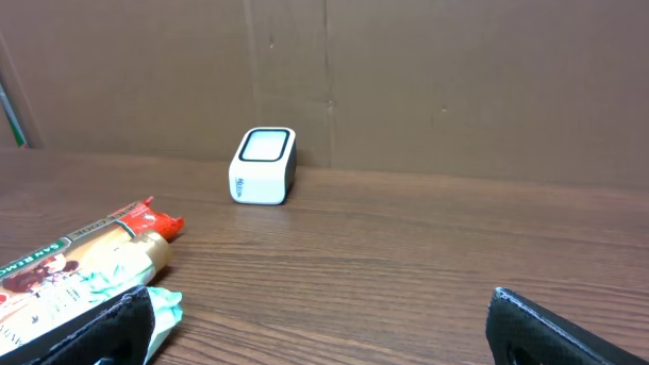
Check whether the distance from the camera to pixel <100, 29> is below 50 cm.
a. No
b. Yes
a
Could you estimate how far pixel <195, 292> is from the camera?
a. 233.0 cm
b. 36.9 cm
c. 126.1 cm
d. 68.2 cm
b
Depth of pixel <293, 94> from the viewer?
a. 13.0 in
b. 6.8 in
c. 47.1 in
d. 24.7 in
d
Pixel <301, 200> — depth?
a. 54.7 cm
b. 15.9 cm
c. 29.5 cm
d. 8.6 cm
a
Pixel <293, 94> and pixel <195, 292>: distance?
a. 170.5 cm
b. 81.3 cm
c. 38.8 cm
c
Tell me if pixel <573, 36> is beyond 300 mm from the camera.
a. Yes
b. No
a
